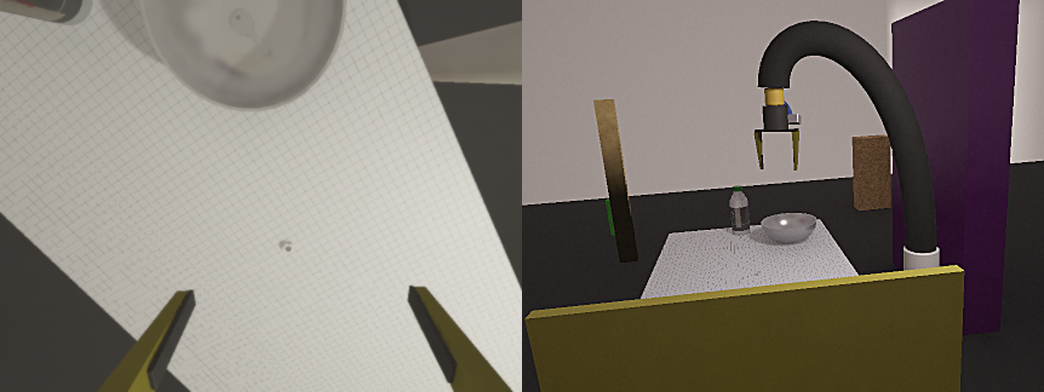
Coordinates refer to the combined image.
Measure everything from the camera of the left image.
Query: Question for the scene: gripper goes 360 mm ahead in its facing direction — is the bowl still beyond it?
Result: No
Query: In the direction the gripper is pointing, how far off is the nut?
Result: Approximately 244 mm
Query: Relative to my gripper, is the bowl on the left or the right?
Result: Left
Query: How far do I need to slide sideways to line up with the nut?
Result: Left by 15 mm
Query: Up or down, and how much, to bring the fingers in line with the bowl in the wrist camera picture?
Result: Up by 106 mm
